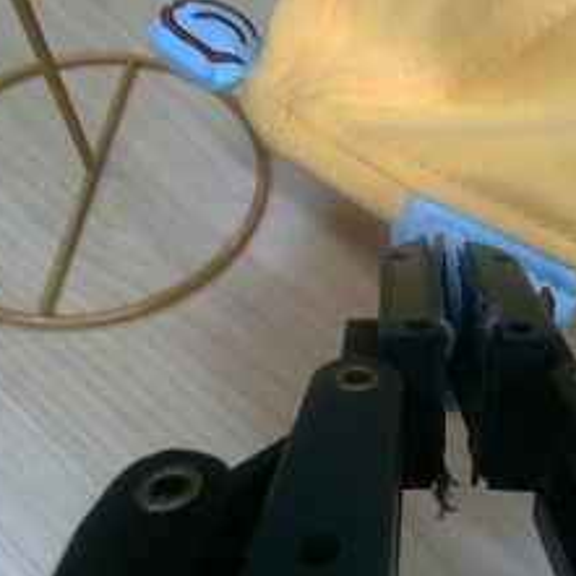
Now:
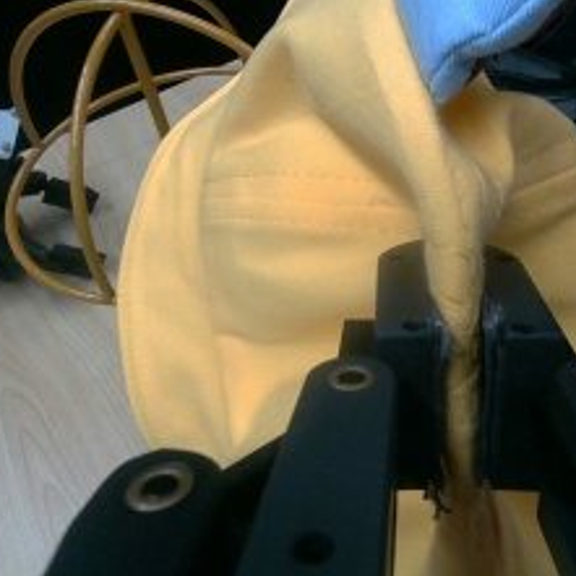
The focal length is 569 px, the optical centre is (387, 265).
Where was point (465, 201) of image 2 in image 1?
moved
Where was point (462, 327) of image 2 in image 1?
moved
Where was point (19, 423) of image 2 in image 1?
out of view
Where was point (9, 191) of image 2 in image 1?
out of view
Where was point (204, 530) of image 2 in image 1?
on the gripper
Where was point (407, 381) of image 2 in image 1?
on the gripper
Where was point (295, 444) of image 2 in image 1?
on the gripper
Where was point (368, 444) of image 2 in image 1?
on the gripper
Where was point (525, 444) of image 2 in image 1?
on the gripper
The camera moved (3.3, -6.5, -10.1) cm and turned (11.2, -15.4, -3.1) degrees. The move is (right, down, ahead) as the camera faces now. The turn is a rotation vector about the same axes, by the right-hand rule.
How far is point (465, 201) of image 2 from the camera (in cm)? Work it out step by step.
In image 1: it moved, so can't triangulate
Depth ≈ 8.8 cm
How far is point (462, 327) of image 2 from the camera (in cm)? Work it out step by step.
In image 1: it moved, so can't triangulate
Depth ≈ 8.7 cm
